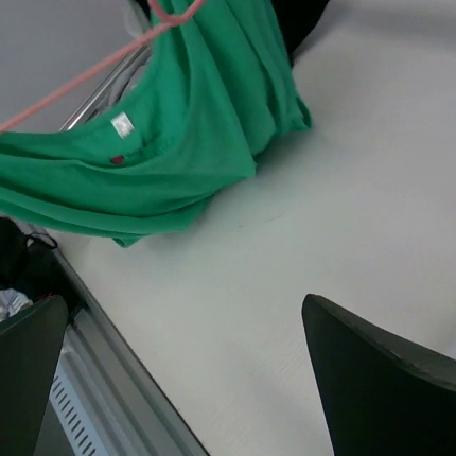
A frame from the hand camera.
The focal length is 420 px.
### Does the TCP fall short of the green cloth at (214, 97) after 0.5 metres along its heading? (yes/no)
no

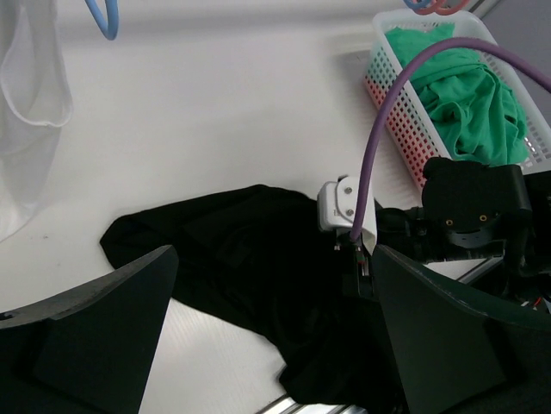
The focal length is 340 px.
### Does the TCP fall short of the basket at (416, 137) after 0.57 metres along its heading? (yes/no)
no

